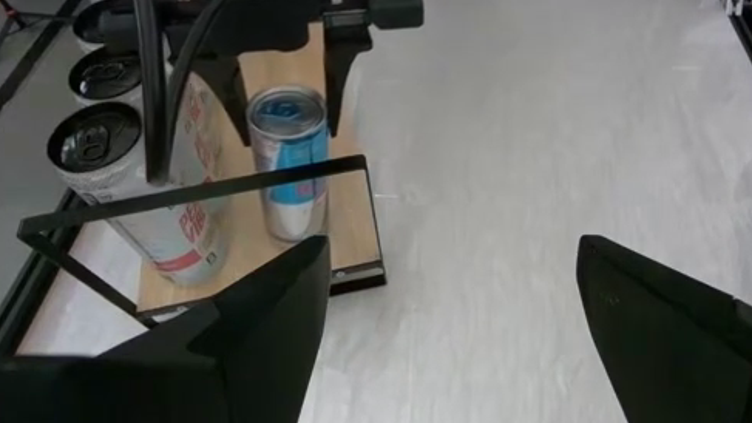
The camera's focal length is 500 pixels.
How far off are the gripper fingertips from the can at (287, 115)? Approx. 23.9 centimeters
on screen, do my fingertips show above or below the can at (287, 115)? Below
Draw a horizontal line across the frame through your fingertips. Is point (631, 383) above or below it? Below
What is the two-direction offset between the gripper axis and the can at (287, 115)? 8.7 centimeters left and 2.3 centimeters down
